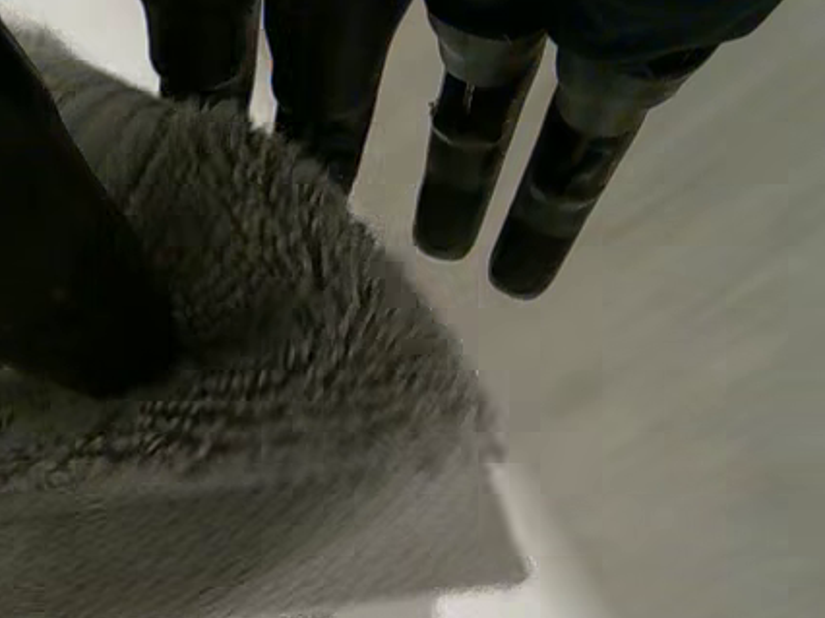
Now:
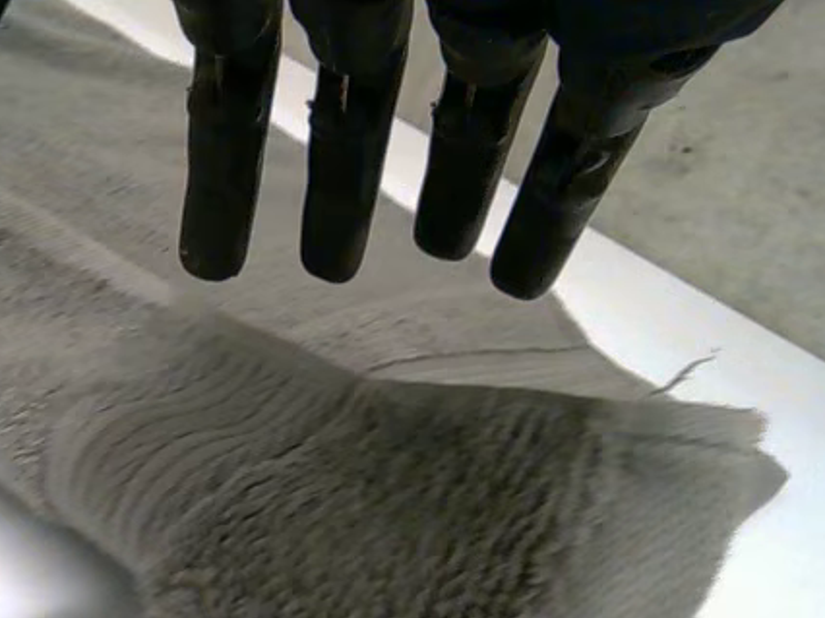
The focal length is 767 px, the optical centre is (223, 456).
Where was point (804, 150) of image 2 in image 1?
[657, 455]
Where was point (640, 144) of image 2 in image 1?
[532, 371]
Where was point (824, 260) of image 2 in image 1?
[630, 561]
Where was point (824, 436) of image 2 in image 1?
out of view
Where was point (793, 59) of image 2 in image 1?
[682, 368]
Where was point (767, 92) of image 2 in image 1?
[651, 386]
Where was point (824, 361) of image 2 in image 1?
out of view
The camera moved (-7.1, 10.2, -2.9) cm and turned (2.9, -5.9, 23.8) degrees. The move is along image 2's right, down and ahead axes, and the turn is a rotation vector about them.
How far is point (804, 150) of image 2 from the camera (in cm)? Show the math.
Match in image 1: (657, 455)
Lens distortion: too large to triangulate
Estimated depth ~ 51.0 cm
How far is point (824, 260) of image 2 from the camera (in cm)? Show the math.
Match in image 1: (630, 561)
Lens distortion: too large to triangulate
Estimated depth ~ 52.1 cm
